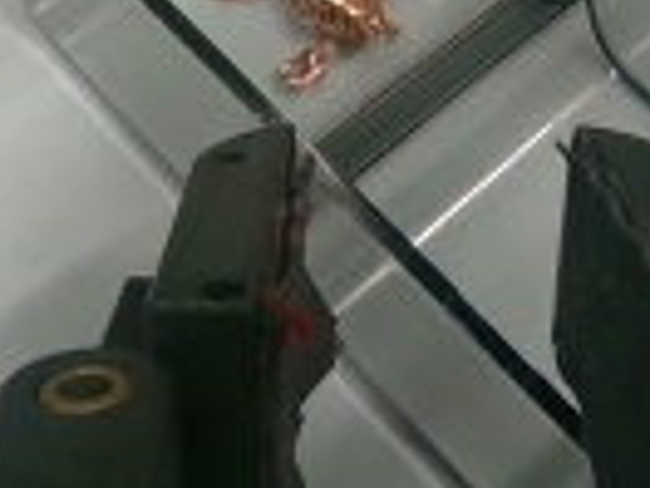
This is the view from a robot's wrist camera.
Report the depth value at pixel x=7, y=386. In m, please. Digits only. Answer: 0.072
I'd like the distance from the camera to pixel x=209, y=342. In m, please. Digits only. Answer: 0.074
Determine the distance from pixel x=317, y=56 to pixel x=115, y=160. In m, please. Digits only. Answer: 0.033
